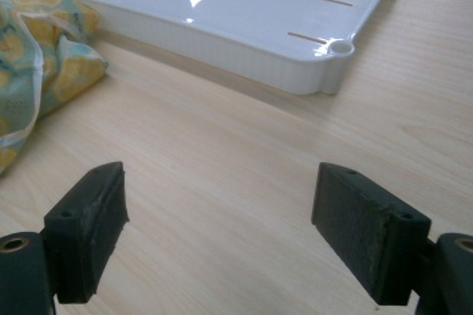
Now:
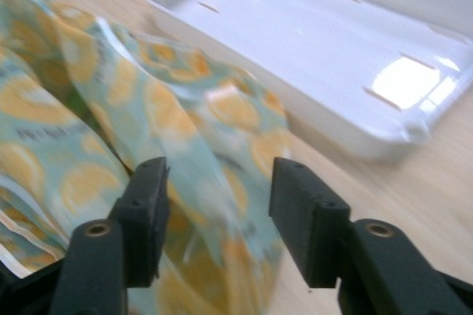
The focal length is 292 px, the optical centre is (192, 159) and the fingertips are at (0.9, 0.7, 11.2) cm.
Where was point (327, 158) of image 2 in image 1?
[265, 102]
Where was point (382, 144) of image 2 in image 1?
[316, 70]
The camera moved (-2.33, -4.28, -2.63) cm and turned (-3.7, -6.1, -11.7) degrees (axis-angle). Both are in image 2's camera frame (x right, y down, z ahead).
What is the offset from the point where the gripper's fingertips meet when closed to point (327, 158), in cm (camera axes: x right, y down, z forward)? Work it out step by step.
Match in image 1: (265, 102)
Lens distortion: small
Without the rotation = (265, 102) rotated by (3.7, 6.1, 11.7) degrees = (313, 100)
Disparity in y = 100 - 158 = -58 px
Pixels from centre = 100 - 159 = -59 px
Depth = (focal length * move down - pixels from centre * move ahead) / disparity = (292 * (-4.28) - (-59) * (-2.63)) / (-58) = (-1249.76 - 155.17) / (-58) = -1404.93 / (-58) = 24.2 cm
Right of the camera = (x - centre x) * depth / focal length = (327 - 192) * 24.2 / 292 = 11.2 cm
Down from the camera = (y - centre y) * depth / focal length = (158 - 159) * 24.2 / 292 = -0.1 cm
From the fingertips = (right, down, depth) - fingertips = (11.2, -0.1, 24.2) - (0.9, 0.7, 11.2) = (10.3, -0.8, 13.0) cm
Between the fingers? no
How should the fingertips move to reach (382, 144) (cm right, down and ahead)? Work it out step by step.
Match in image 1: (316, 70)
Lens distortion: small
Without the rotation = (316, 70) rotated by (3.7, 6.1, 11.7) degrees = (377, 76)
Disparity in y = 76 - 144 = -68 px
Pixels from centre = 76 - 159 = -83 px
Depth = (focal length * move down - pixels from centre * move ahead) / disparity = (292 * (-4.28) - (-83) * (-2.63)) / (-68) = (-1249.76 - 218.29) / (-68) = -1468.05 / (-68) = 21.6 cm
Right of the camera = (x - centre x) * depth / focal length = (382 - 192) * 21.6 / 292 = 14.1 cm
Down from the camera = (y - centre y) * depth / focal length = (144 - 159) * 21.6 / 292 = -1.1 cm
From the fingertips = (right, down, depth) - fingertips = (14.1, -1.1, 21.6) - (0.9, 0.7, 11.2) = (13.2, -1.8, 10.4) cm
Between the fingers? no
